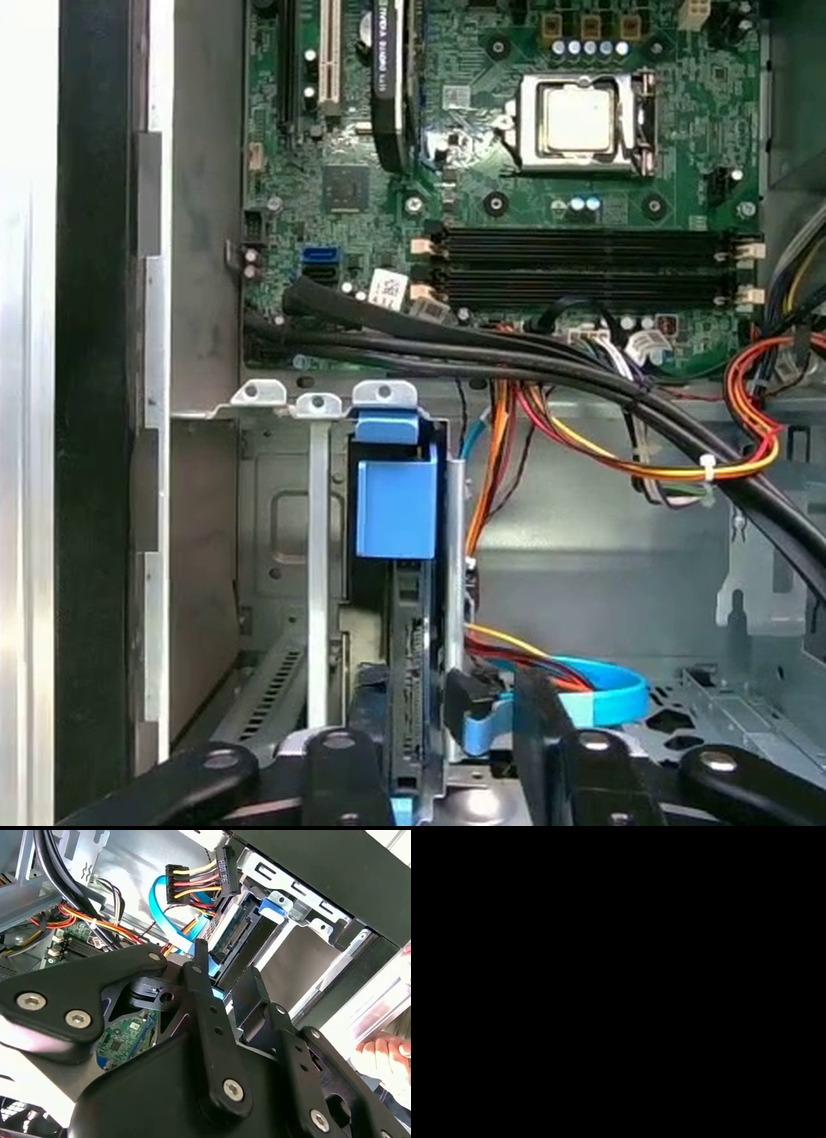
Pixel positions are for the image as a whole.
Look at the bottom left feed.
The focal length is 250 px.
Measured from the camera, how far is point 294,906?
0.166 metres

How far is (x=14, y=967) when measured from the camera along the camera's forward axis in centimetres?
31.1

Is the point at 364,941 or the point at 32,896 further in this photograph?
the point at 32,896

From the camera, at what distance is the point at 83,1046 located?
63 millimetres

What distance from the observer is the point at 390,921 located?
0.507ft

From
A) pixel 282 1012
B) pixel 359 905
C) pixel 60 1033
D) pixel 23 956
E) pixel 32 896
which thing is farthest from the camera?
pixel 23 956

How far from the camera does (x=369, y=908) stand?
0.150 meters

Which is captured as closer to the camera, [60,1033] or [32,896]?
[60,1033]

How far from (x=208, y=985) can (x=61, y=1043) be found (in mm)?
60

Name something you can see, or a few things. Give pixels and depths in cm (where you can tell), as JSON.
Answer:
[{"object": "disk", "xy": [247, 935], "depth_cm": 17.9}, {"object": "blue data ribbon", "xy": [156, 906]}]

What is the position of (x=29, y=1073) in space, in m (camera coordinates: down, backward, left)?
(0.022, -0.062, 0.043)

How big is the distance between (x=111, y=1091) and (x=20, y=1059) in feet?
0.082

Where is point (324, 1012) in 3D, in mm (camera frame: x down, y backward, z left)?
(22, -188, -89)

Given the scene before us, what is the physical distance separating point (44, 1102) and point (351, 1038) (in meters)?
0.480

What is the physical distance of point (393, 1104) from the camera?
1.663ft

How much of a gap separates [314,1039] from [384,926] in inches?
3.85

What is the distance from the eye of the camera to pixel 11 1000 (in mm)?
61

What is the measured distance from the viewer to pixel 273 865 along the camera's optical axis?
14.1 centimetres
